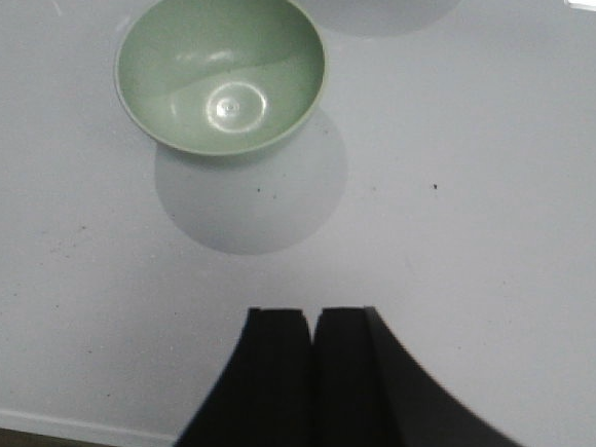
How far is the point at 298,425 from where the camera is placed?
7.6 cm

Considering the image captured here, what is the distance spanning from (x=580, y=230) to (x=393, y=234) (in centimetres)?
13.0

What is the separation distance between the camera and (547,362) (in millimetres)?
320

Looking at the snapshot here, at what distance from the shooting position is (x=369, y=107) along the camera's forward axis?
38.4 centimetres

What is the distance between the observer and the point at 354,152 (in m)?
0.370

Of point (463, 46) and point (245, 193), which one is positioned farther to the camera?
point (463, 46)

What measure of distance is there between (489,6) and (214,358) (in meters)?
0.355

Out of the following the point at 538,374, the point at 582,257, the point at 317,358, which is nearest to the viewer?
the point at 317,358

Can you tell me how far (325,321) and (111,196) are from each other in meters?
0.283

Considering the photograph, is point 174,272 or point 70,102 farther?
point 70,102

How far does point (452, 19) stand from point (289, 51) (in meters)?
0.147

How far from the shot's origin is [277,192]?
1.172 ft

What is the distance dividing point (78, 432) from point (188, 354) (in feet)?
0.242

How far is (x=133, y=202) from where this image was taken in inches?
13.85

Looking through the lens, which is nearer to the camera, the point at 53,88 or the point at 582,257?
the point at 582,257

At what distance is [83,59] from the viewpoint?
0.394 m

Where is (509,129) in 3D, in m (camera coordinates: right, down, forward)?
(0.158, -0.070, 0.378)

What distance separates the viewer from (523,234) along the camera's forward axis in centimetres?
34.9

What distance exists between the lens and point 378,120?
38.0cm

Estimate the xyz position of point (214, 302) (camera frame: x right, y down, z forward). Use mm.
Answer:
(-54, 51, 330)

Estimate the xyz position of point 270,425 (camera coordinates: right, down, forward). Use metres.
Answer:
(-0.004, 0.030, 0.076)

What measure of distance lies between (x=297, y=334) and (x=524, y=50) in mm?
389

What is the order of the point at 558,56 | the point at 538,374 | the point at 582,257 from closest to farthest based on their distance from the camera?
1. the point at 538,374
2. the point at 582,257
3. the point at 558,56
